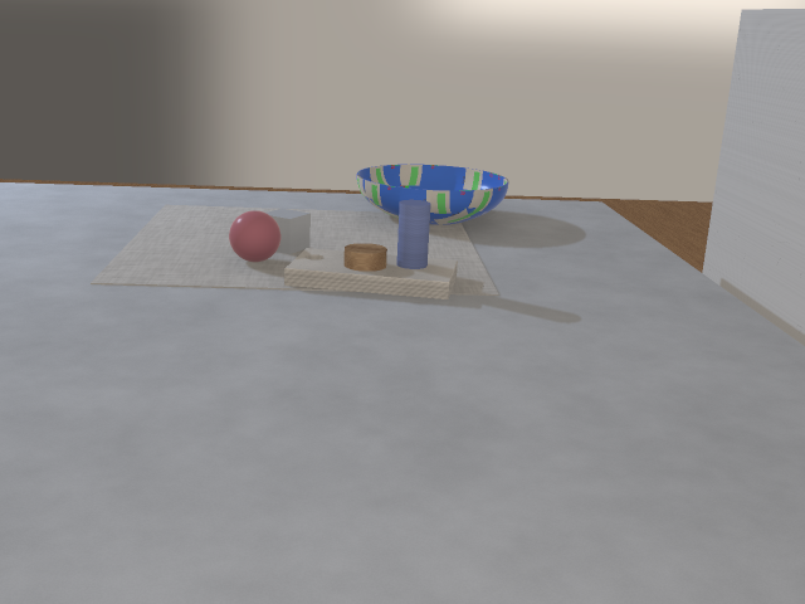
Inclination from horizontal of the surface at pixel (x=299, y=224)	89°
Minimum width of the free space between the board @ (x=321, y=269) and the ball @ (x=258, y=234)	2.2 centimeters
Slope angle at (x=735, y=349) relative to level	0°
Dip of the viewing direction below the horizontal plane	17°
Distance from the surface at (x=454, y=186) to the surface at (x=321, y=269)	36.4 centimeters
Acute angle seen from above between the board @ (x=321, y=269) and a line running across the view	9°
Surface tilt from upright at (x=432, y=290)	0°
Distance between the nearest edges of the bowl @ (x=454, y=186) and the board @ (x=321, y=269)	14.8 centimeters
